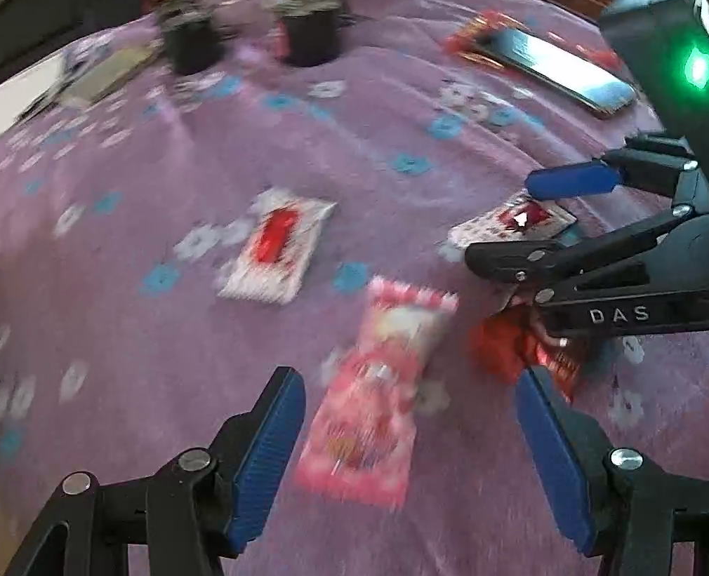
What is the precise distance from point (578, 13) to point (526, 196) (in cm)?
96.6

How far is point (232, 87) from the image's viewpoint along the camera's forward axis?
328mm

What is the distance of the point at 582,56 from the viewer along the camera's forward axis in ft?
1.143

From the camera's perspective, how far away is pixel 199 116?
0.309 meters

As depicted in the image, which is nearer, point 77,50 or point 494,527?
point 494,527

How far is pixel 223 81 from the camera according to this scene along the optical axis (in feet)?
1.113

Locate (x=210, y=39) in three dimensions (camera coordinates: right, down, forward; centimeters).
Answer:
(-15.0, -23.9, 36.0)

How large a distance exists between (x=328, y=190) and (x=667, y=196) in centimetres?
18.8

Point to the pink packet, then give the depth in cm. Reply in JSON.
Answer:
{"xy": [375, 405], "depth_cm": 15.2}

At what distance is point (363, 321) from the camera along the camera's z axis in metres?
0.199

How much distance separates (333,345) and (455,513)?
9.0 cm

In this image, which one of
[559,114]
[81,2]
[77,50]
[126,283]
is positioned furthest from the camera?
[81,2]

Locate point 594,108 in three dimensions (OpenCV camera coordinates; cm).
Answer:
(19.5, -14.8, 29.3)

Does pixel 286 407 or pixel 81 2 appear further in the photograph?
pixel 81 2

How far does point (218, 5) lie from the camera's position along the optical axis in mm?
377

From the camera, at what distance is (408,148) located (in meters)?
0.272

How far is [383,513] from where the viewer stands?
14.8 centimetres

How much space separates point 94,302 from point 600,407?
26.3 centimetres
